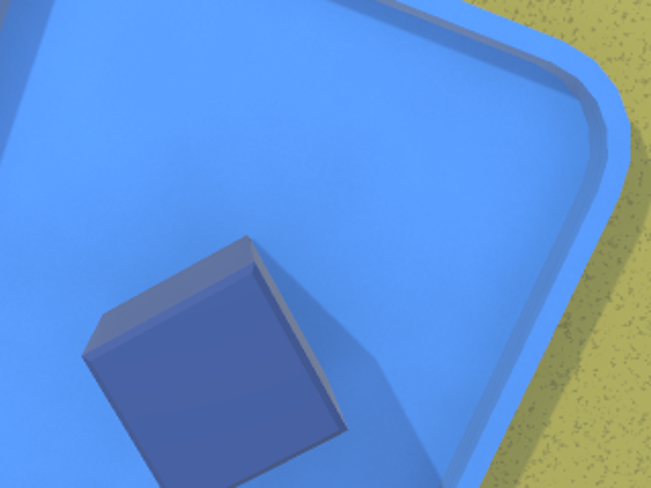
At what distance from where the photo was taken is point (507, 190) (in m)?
0.213

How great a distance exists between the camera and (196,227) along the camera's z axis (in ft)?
0.675

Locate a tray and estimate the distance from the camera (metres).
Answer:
(154,158), 0.202 metres

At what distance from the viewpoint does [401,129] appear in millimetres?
208

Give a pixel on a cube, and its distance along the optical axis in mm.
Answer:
(213, 376), 173 mm

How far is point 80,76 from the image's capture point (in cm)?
19.7

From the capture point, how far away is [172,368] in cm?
17.1
